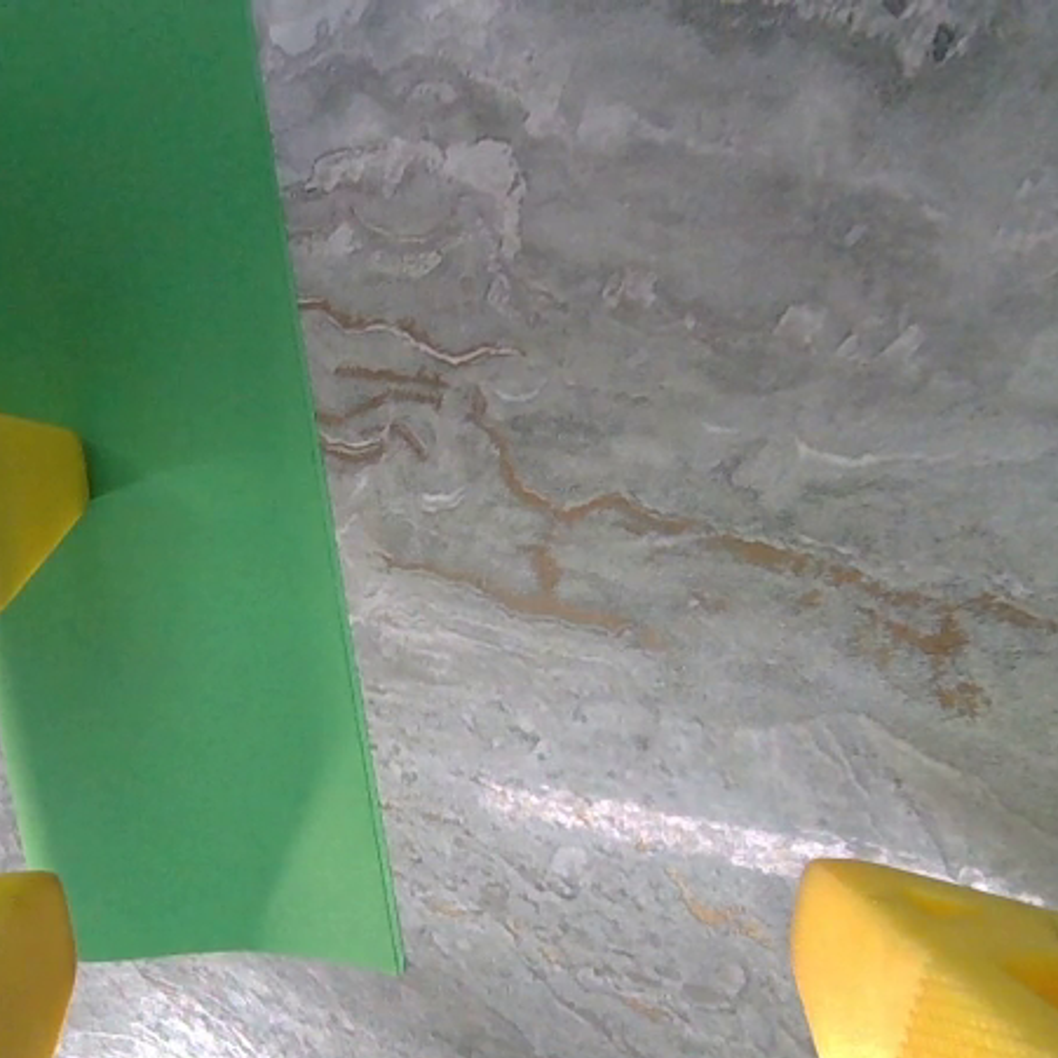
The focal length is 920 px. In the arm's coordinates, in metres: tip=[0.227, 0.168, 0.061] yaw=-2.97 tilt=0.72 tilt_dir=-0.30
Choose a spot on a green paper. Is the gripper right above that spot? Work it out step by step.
Green paper: at (78, 153)
Where the gripper would land: (638, 773)
Gap right in the image: about -0.111 m
Gap up in the image: about 0.103 m
Image right, in the arm's axes = (cos(yaw), sin(yaw)) = (cos(-2.97), sin(-2.97)) = (-0.985, -0.171)
Image up, in the arm's axes = (-sin(yaw), cos(yaw)) = (0.171, -0.985)
Move = gap right * image right + gap up * image up = -0.111 * (-0.985, -0.171) + 0.103 * (0.171, -0.985) = (0.127, -0.082) m
Target = tip + move = (0.227, 0.168) + (0.127, -0.082) = (0.354, 0.086) m
Distance to move = sqrt(0.127^2 + (-0.082)^2) = 0.151 m
Lined up (within 0.02 m)? 0.151 >= 0.02, so no
